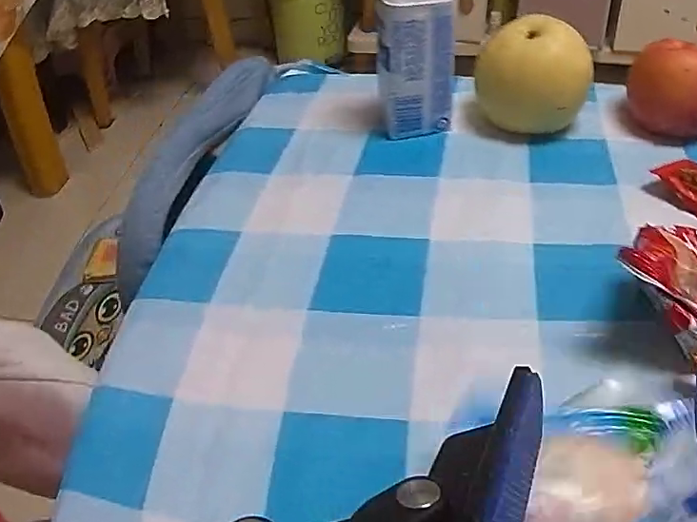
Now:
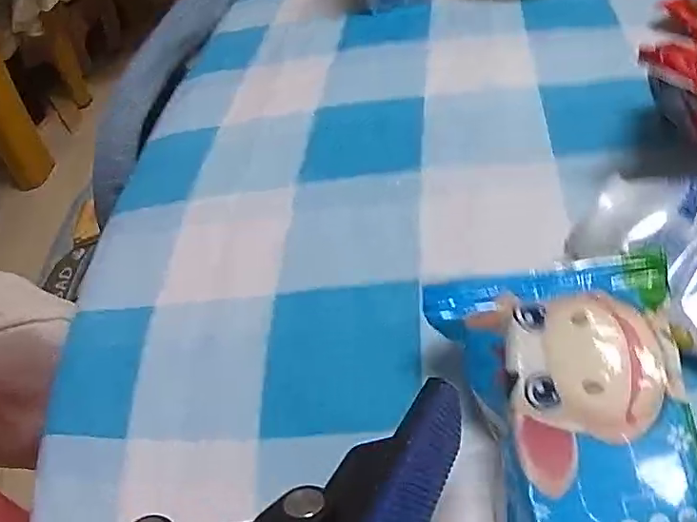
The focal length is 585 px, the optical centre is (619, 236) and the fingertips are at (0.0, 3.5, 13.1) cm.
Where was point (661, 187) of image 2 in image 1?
[623, 374]
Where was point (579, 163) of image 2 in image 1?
[559, 332]
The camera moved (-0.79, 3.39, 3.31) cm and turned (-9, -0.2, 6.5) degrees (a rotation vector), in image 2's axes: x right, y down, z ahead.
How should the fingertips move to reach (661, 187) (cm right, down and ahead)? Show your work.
Same point in image 1: (623, 374)
Lens distortion: small
With the camera's turn undone = (623, 374) rotated by (9, 0.2, -6.5) degrees = (635, 278)
Parallax in y = 278 - 187 = 91 px
Pixels from centre = 278 - 236 = 42 px
Depth = (focal length * move down - pixels from centre * move ahead) / parallax = (585 * 3.39 - 42 * 3.31) / 91 = (1983.15 - 139.02) / 91 = 1844.13 / 91 = 20.3 cm
Right of the camera = (x - centre x) * depth / focal length = (661 - 619) * 20.3 / 585 = 1.5 cm
Down from the camera = (y - centre y) * depth / focal length = (187 - 236) * 20.3 / 585 = -1.7 cm
From the fingertips = (right, down, depth) - fingertips = (1.5, -1.7, 20.3) - (0.0, 3.5, 13.1) = (1.5, -5.2, 7.2) cm
Between the fingers? no
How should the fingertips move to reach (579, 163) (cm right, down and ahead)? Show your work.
Same point in image 1: (559, 332)
Lens distortion: small
With the camera's turn undone = (559, 332) rotated by (9, 0.2, -6.5) degrees = (568, 245)
Parallax in y = 245 - 163 = 82 px
Pixels from centre = 245 - 236 = 9 px
Depth = (focal length * move down - pixels from centre * move ahead) / parallax = (585 * 3.39 - 9 * 3.31) / 82 = (1983.15 - 29.79) / 82 = 1953.36 / 82 = 23.8 cm
Right of the camera = (x - centre x) * depth / focal length = (579 - 619) * 23.8 / 585 = -1.6 cm
Down from the camera = (y - centre y) * depth / focal length = (163 - 236) * 23.8 / 585 = -3.0 cm
From the fingertips = (right, down, depth) - fingertips = (-1.6, -3.0, 23.8) - (0.0, 3.5, 13.1) = (-1.6, -6.5, 10.7) cm
Between the fingers? no
